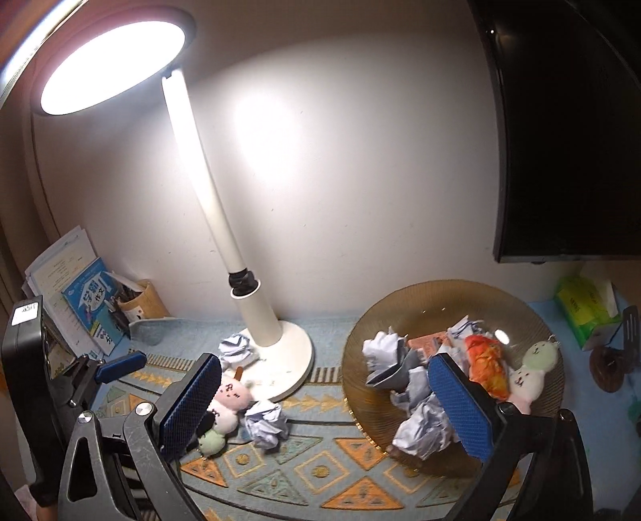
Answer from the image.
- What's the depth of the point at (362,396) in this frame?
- ~0.234 m
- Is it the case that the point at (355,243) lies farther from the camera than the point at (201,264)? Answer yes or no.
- no
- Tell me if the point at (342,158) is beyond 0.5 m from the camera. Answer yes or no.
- no
